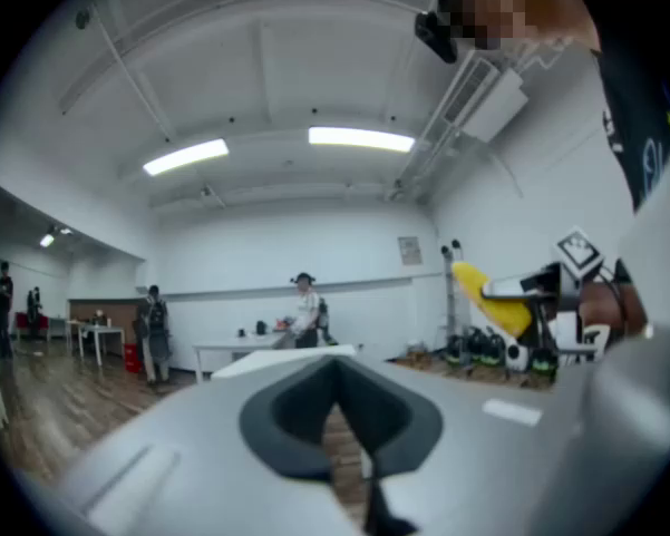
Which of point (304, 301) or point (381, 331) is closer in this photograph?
point (304, 301)

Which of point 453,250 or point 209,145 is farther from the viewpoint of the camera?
point 453,250

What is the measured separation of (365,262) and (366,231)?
23.22 inches

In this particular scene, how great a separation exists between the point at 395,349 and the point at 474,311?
1.502 meters

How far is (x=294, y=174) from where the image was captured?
2.544m

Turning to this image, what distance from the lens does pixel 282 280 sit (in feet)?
8.615

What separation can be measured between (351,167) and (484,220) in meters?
2.296

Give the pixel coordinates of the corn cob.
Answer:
(494,301)

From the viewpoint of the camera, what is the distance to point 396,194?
302.1cm

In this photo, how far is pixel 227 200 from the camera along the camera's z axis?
8.674ft

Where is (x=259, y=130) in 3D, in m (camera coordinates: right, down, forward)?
(-1.013, -1.846, 1.787)

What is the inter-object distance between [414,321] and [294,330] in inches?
83.89

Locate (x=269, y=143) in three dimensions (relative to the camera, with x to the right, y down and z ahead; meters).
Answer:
(-0.918, -1.753, 1.962)

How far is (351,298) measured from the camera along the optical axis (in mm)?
2758

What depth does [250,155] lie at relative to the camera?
208.4 cm

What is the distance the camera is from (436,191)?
2.925m

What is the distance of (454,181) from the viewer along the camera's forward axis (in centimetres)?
246.9
